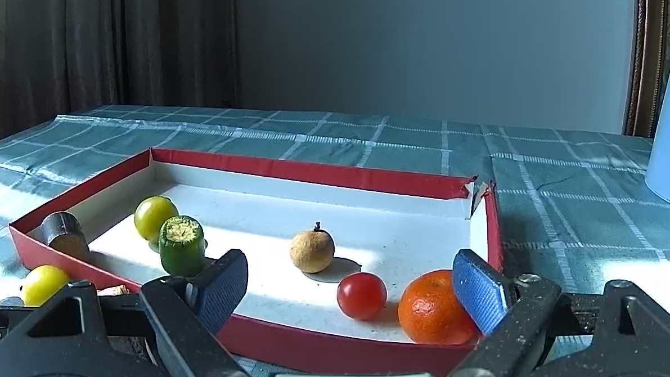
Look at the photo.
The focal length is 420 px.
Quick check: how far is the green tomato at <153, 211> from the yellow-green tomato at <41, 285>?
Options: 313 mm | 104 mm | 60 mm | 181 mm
104 mm
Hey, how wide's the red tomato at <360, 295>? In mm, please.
27 mm.
